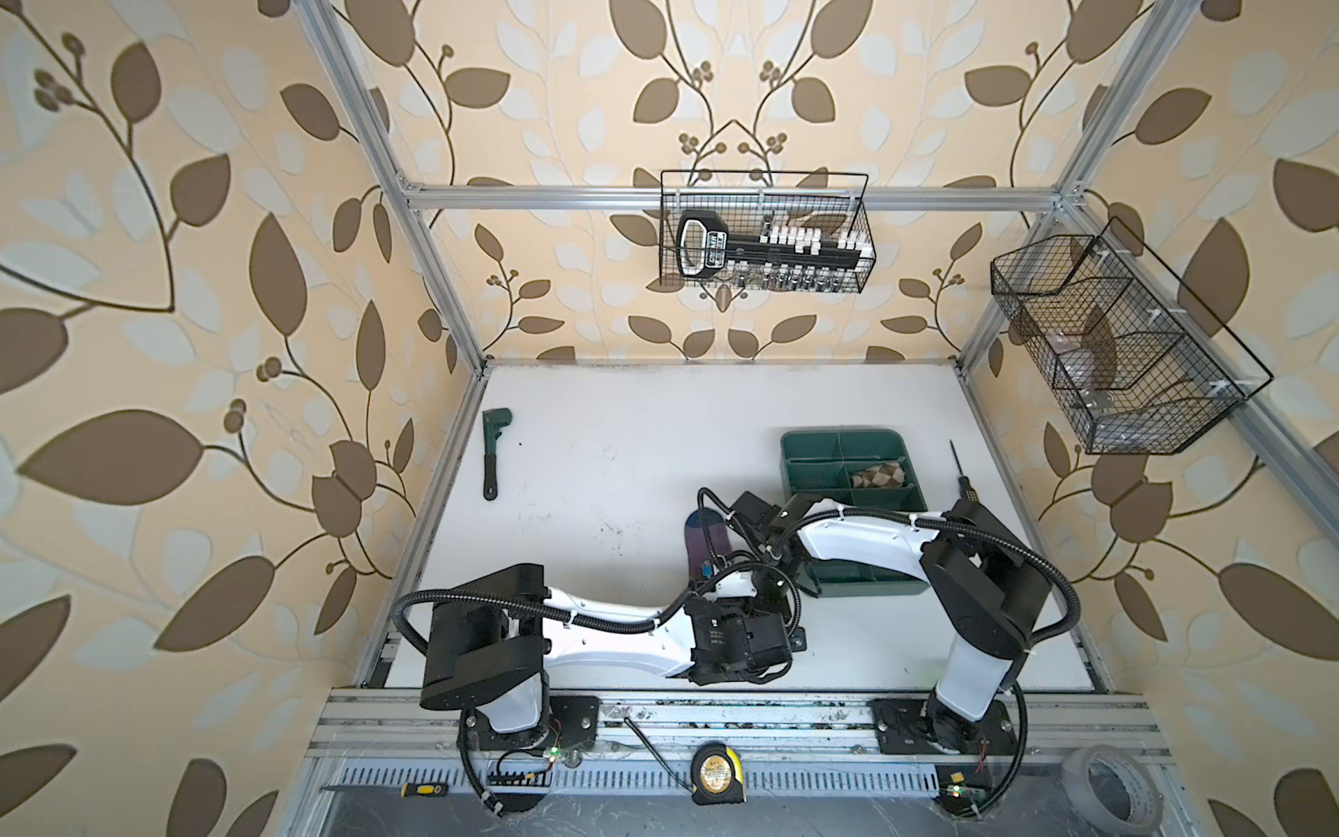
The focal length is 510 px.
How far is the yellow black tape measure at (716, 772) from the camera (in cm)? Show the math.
Edge pixels: (690, 774), (743, 770)
Physical size ≈ 7.1 cm
Size in the image = √((743 − 690)² + (774 − 770)²) = 53 px
Depth = focal length × physical size / size in the image = 510 × 7.1 / 53 = 68.3 cm
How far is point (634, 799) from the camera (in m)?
0.70
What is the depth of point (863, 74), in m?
0.79
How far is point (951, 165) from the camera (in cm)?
90.6
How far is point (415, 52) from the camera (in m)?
0.78
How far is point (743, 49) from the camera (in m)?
0.77
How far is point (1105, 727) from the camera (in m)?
0.76
